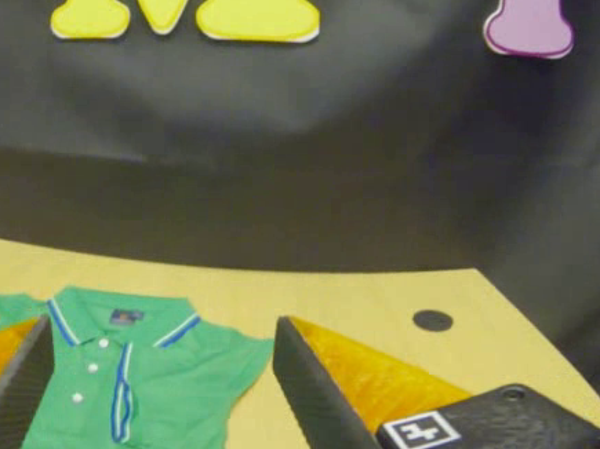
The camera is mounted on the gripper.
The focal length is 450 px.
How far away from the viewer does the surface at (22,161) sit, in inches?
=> 20.0 inches.
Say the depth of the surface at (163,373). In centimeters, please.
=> It's roughly 39.7 centimeters from the lens.
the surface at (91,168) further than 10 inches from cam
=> Yep
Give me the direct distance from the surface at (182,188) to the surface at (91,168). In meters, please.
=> Around 0.125 meters, point to point.
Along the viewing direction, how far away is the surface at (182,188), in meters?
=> Somewhere near 0.551 meters.
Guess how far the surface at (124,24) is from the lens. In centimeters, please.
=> Depth: 46.0 centimeters.
